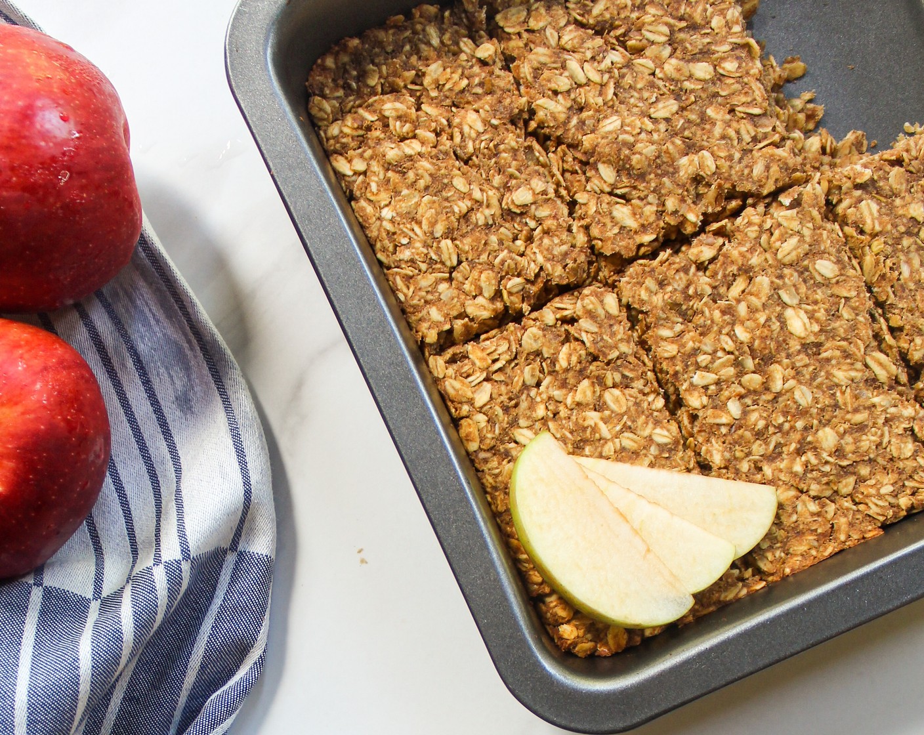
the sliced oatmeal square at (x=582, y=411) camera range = 319 millimetres
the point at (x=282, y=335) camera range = 369 millimetres
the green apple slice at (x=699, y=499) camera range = 313 millimetres
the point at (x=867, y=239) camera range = 330 millimetres
